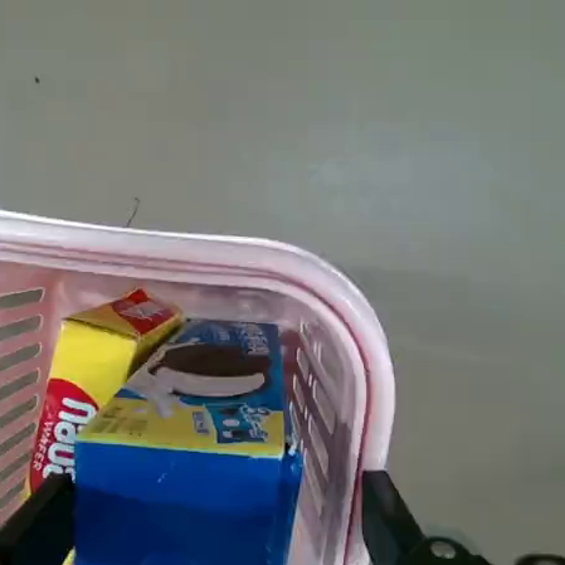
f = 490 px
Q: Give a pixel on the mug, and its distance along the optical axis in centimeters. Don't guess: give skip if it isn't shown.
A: skip
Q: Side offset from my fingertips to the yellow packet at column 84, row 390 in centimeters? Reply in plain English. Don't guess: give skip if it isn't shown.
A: Taken left-right from the claw, the yellow packet at column 84, row 390 is located 6.7 cm to the left.
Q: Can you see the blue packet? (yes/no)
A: Yes.
